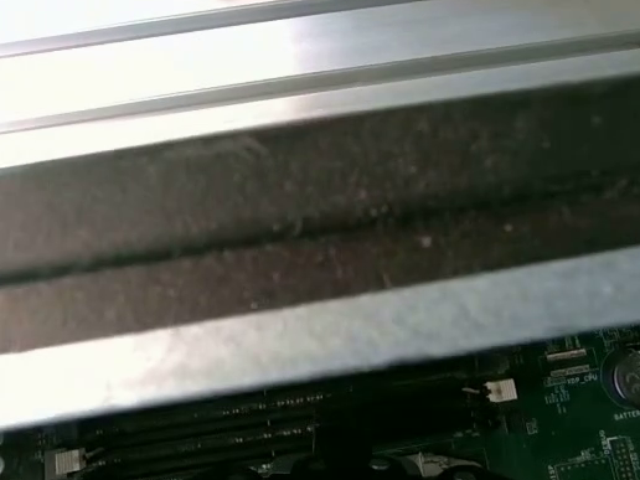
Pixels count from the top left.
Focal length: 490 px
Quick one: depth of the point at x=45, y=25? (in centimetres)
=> About 22.5 centimetres.
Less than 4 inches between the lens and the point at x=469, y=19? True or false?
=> False.
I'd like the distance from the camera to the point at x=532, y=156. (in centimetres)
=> About 3.6 centimetres.
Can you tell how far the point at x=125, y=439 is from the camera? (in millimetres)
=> About 171 millimetres.
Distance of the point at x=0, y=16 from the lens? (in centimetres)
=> About 22.6 centimetres.
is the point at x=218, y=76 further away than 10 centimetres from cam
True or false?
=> True.
